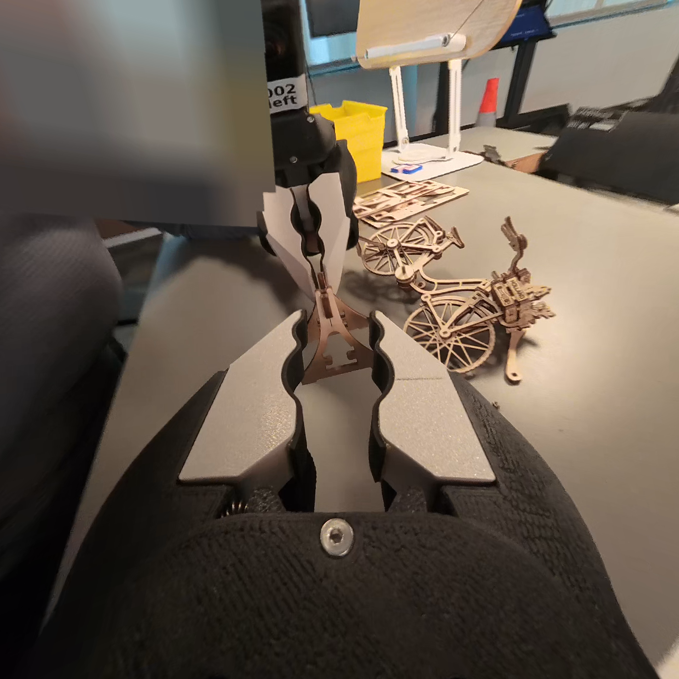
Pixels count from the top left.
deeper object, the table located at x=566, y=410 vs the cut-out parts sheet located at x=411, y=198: the cut-out parts sheet
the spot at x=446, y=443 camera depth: 2.8 in
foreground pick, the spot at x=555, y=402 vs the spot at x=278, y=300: the spot at x=555, y=402
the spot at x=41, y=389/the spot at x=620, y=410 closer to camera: the spot at x=620, y=410
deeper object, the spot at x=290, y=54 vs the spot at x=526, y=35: the spot at x=526, y=35
